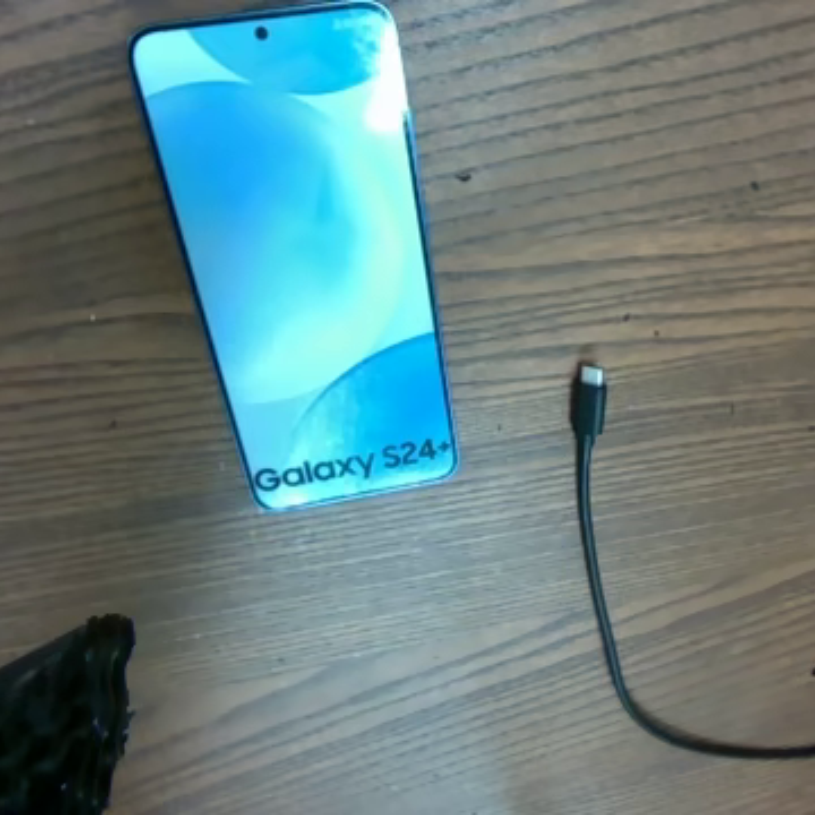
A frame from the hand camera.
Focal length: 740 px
Operator: With depth held fixed, what translation aligns the gripper with the phone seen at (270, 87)?
Robot: 6.2 cm to the left, 6.3 cm up
Operator: What is the remaining forward travel for the fingers to reach the phone?
Robot: 15.5 cm
